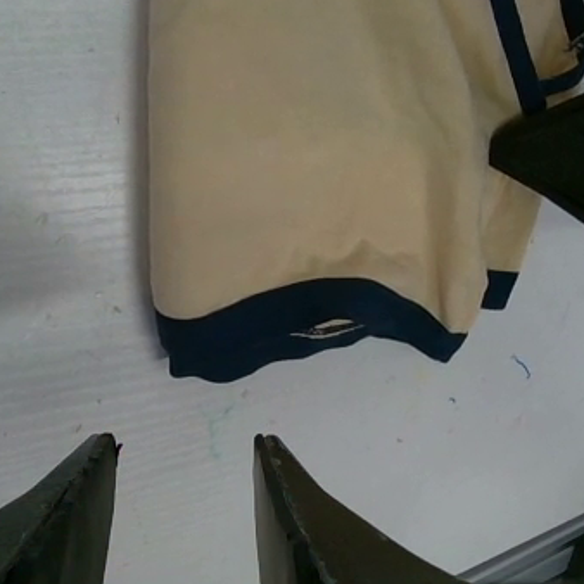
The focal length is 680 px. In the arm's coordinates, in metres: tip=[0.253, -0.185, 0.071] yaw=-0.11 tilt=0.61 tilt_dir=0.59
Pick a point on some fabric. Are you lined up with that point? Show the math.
Fabric: at (344, 57)
Spot straight below the gripper: (92, 330)
Offset right in the picture ≈ 0.079 m
Offset up in the picture ≈ 0.072 m
Picture right, in the arm's axes = (cos(yaw), sin(yaw)) = (cos(-0.11), sin(-0.11)) = (0.994, -0.110)
Picture up, in the arm's axes = (-sin(yaw), cos(yaw)) = (0.110, 0.994)
Move = offset right * picture right + offset up * picture up = 0.079 * (0.994, -0.110) + 0.072 * (0.110, 0.994) = (0.086, 0.063) m
Goal = tip + move = (0.253, -0.185) + (0.086, 0.063) = (0.339, -0.122) m
Length of the move = sqrt(0.086^2 + 0.063^2) = 0.107 m
Lined up (within 0.02 m)? 0.107 >= 0.02, so no
